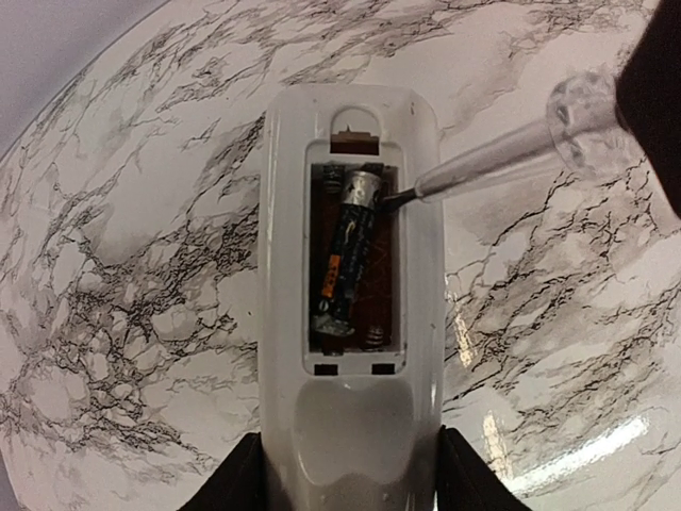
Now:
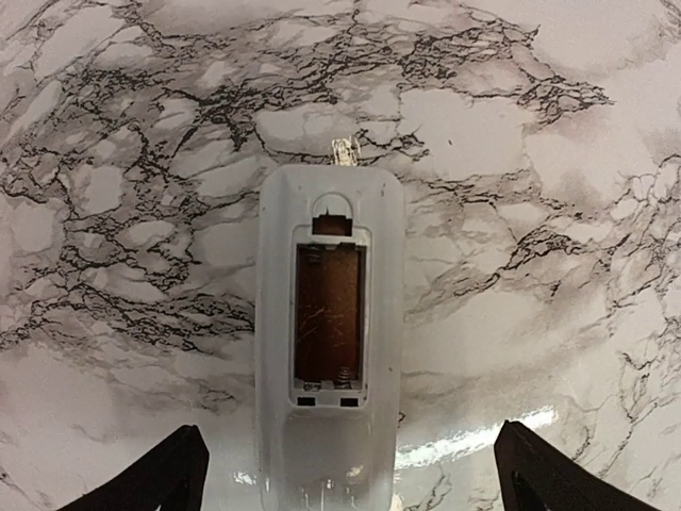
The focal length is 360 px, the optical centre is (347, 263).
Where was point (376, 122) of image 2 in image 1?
[206, 311]
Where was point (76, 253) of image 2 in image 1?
[96, 401]
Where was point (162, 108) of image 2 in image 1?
[113, 317]
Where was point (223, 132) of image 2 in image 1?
[140, 331]
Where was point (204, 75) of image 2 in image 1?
[126, 294]
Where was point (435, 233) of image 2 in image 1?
[248, 380]
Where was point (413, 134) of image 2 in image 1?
[226, 314]
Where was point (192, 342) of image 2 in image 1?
[151, 446]
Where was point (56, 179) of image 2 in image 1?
[79, 360]
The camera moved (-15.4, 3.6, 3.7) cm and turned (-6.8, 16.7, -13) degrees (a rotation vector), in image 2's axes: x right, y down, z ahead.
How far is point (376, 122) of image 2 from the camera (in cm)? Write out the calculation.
In image 1: (206, 311)
Lens distortion: too large to triangulate
Estimated depth ~ 13.5 cm
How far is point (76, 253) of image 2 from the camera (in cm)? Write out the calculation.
In image 1: (96, 401)
Lens distortion: too large to triangulate
Estimated depth ~ 12.4 cm
